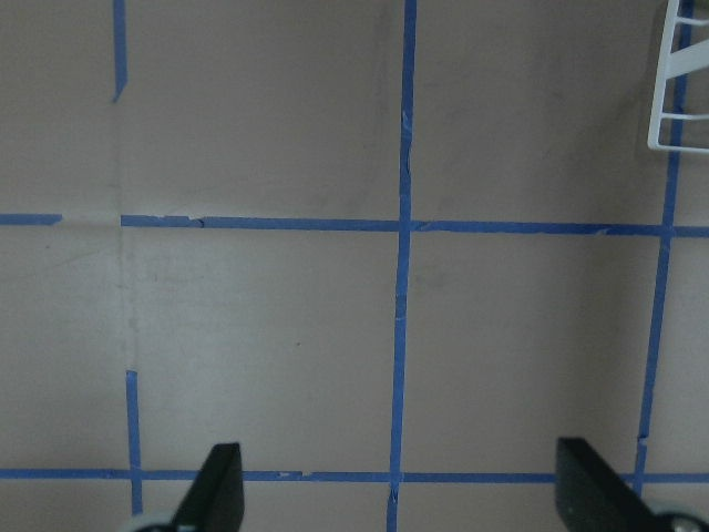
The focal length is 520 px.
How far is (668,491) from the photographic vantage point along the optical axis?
19.74 inches

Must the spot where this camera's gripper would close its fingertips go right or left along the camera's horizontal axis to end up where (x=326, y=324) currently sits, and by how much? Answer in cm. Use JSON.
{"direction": "left", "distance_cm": 4.0}

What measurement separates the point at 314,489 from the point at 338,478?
0.026 metres

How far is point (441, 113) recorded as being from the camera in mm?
445

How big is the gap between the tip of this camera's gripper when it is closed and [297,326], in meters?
0.317

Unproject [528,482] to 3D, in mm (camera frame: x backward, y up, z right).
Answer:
(-497, -209, 166)

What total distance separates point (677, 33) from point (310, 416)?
0.468 m

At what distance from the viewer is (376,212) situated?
0.456 m

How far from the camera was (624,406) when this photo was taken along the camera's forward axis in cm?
48.8

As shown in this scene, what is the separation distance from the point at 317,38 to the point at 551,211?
0.252 meters

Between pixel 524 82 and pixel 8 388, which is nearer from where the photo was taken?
pixel 524 82

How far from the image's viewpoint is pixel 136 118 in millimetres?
440

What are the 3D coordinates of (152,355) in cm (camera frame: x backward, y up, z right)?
(-47.1, -8.1, -18.7)

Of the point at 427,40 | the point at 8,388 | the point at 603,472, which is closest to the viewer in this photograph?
the point at 603,472

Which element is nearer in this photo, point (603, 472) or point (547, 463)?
point (603, 472)

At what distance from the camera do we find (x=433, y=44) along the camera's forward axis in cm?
43.7

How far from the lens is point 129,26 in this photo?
429mm

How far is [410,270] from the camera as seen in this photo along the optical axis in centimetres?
46.5

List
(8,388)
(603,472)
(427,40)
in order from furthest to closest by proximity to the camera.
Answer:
(8,388) > (427,40) > (603,472)

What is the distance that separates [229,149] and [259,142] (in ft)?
0.087

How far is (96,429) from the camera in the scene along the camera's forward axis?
480 mm

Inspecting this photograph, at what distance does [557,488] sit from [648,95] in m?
0.418

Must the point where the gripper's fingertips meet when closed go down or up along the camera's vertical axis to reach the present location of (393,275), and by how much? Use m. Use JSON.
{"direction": "up", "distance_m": 0.049}

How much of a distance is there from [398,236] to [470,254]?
0.220 feet

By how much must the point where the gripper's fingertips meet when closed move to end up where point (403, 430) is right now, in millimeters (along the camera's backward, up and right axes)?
(-327, -98, 33)

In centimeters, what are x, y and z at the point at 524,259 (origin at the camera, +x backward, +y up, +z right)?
(-46.5, 0.6, 15.1)
